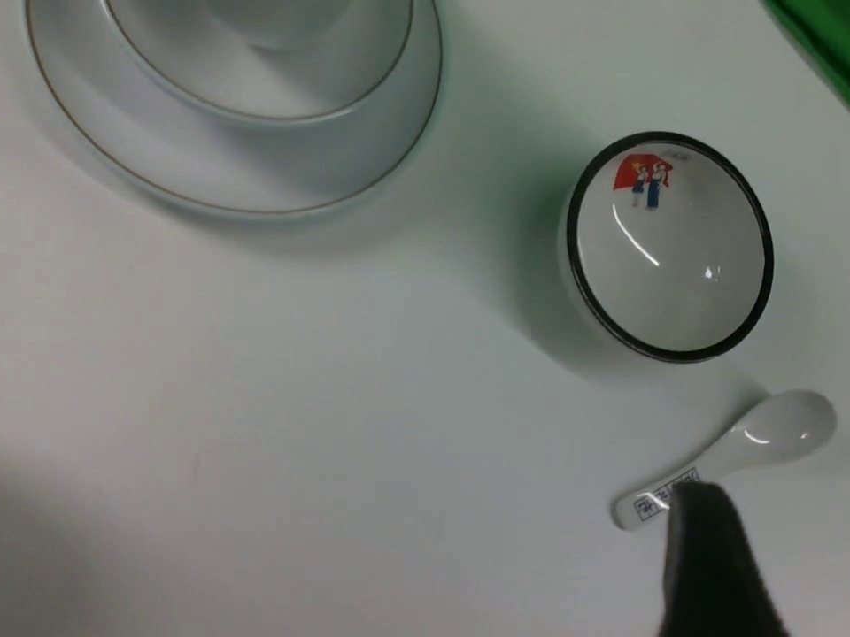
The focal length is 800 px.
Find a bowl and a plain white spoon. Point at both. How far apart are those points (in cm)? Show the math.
Bowl: pixel (667, 259), depth ≈ 43.6 cm
Plain white spoon: pixel (784, 427), depth ≈ 46.2 cm
Offset across the image ≈ 11.9 cm
Depth offset = 46.2 − 43.6 = 2.6 cm
Distance = √(offset across the image² + depth offset²) = √(11.9² + 2.6²) = 12.2 cm
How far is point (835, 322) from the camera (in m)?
0.512
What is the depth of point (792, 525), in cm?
47.4
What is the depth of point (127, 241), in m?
0.353
